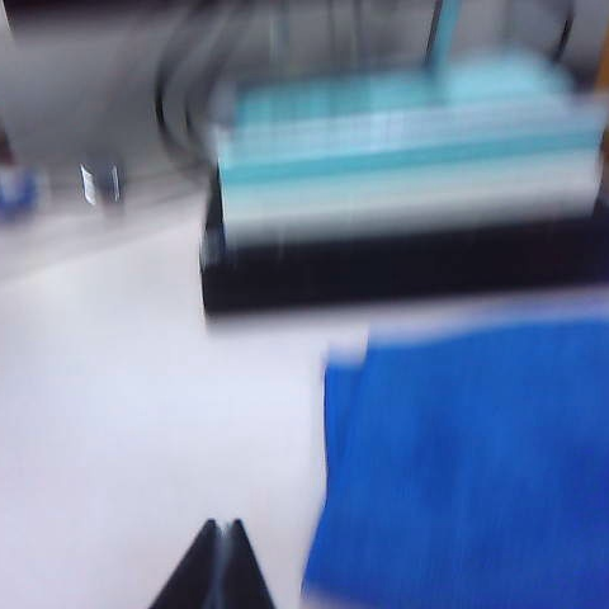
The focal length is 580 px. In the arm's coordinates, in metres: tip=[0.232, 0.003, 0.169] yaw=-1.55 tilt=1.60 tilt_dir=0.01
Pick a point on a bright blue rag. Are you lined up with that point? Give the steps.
Bright blue rag: at (497, 463)
Where the gripper would land if lowered straight down: below the image
Gap right in the image ≈ 0.093 m
Gap up in the image ≈ 0.129 m
Image right, in the arm's axes = (cos(yaw), sin(yaw)) = (cos(-1.55), sin(-1.55)) = (0.021, -1.000)
Image up, in the arm's axes = (-sin(yaw), cos(yaw)) = (1.000, 0.021)
Move = gap right * image right + gap up * image up = 0.093 * (0.021, -1.000) + 0.129 * (1.000, 0.021) = (0.131, -0.090) m
Goal = tip + move = (0.232, 0.003) + (0.131, -0.090) = (0.363, -0.087) m
Distance to move = sqrt(0.131^2 + (-0.090)^2) = 0.159 m
Lined up (within 0.02 m)? 0.159 >= 0.02, so no
